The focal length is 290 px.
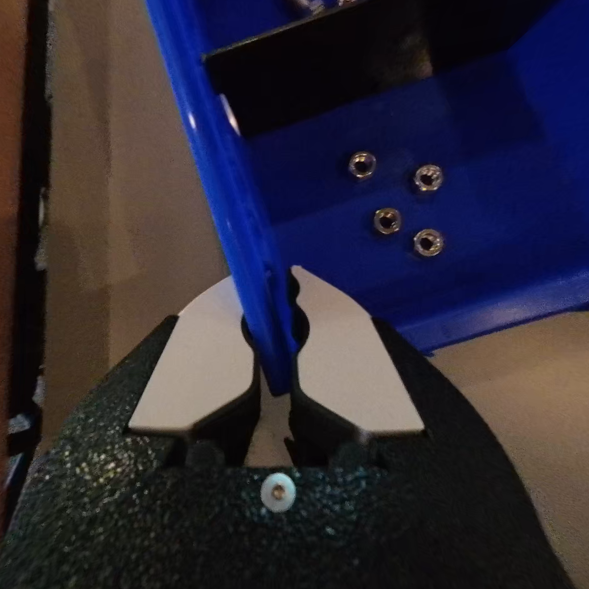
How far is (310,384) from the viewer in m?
0.074

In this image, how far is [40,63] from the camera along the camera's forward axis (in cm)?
19.2

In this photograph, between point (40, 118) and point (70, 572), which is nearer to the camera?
point (70, 572)

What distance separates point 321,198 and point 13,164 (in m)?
0.198

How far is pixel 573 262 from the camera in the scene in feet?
0.615

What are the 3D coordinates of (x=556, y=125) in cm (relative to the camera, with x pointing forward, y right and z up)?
(18.6, 15.6, 10.2)

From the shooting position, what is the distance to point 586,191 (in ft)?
0.607

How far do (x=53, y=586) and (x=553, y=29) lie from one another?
290mm

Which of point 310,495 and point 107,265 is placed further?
point 107,265

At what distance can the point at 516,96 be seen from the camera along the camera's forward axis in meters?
0.191

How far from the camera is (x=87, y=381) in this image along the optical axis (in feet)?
0.607

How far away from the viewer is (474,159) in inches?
7.51

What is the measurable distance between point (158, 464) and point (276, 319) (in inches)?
2.28

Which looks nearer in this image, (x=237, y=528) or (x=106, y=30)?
(x=237, y=528)

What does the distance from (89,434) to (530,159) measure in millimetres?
255

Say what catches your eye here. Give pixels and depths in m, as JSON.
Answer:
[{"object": "black divider", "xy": [341, 65], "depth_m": 0.152}, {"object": "nuts", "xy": [388, 221], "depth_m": 0.188}, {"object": "blue bin", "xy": [454, 280], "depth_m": 0.188}]

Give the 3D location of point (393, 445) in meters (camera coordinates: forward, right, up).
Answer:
(0.063, 0.020, -0.032)

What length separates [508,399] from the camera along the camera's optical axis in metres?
0.188
